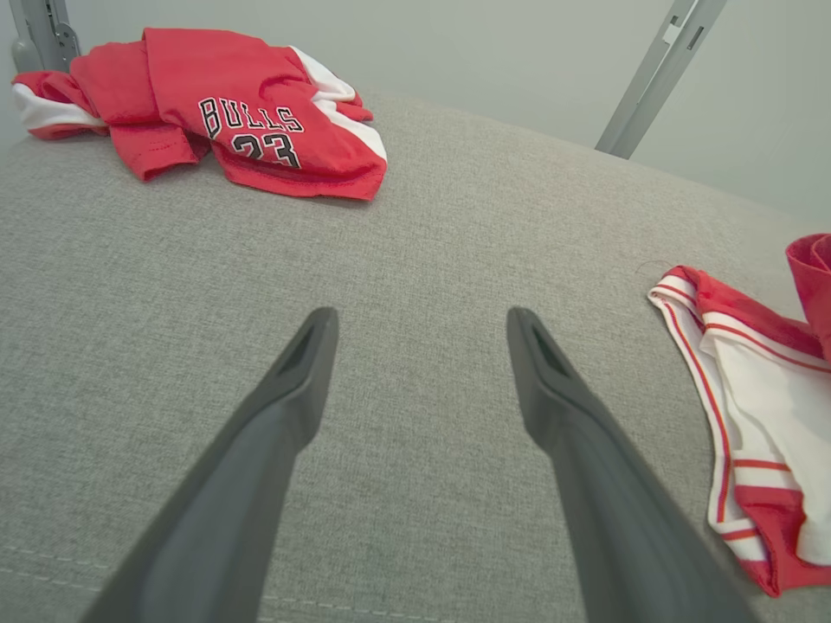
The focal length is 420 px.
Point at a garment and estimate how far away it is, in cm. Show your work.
Pixel: (187, 92)
Endpoints: (13, 88), (365, 124)
Span in the image = sqrt((365 - 13)^2 + (124 - 88)^2) = 354 px
Real span ≈ 23.4 cm
Distance from the camera = focal length * real span / span in the image = 420 * 23.4 / 354 = 27.8 cm
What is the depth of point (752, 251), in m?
0.367
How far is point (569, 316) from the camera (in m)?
0.249
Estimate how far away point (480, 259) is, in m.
0.265
